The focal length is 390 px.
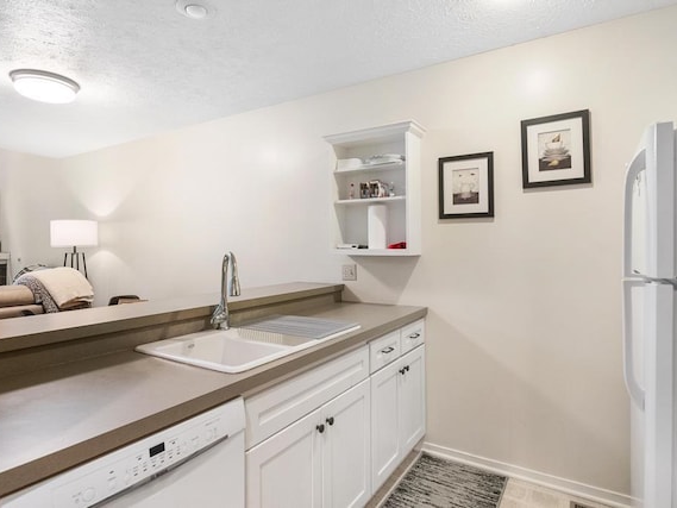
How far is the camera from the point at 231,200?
336 cm

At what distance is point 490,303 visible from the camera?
2.31 meters

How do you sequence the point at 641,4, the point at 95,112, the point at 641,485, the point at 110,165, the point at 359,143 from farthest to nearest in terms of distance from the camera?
1. the point at 110,165
2. the point at 95,112
3. the point at 359,143
4. the point at 641,4
5. the point at 641,485

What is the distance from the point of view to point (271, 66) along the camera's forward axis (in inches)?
96.4

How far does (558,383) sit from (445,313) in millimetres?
688

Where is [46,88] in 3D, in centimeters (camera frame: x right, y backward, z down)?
(-194, -252, -110)

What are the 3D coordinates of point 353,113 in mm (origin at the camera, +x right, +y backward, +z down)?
(109, -2769, -998)

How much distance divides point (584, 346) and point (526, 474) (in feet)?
2.58

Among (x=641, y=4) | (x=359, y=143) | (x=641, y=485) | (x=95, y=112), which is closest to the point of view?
(x=641, y=485)

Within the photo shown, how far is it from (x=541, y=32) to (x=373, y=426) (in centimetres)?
222

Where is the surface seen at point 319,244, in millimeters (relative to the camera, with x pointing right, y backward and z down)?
(-144, -2915, -71)

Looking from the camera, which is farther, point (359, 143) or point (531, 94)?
point (359, 143)

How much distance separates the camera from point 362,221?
107 inches

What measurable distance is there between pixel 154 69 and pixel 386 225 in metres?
1.81

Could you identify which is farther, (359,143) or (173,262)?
(173,262)

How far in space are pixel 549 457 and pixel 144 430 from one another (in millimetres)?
2159

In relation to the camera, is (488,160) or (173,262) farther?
(173,262)

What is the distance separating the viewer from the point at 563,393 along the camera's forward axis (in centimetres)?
212

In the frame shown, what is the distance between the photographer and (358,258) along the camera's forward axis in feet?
8.98

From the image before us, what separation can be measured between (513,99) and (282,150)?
1657 mm

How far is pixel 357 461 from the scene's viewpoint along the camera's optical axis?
1.70 m

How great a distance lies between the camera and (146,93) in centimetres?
285

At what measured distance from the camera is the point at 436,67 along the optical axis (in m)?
2.46
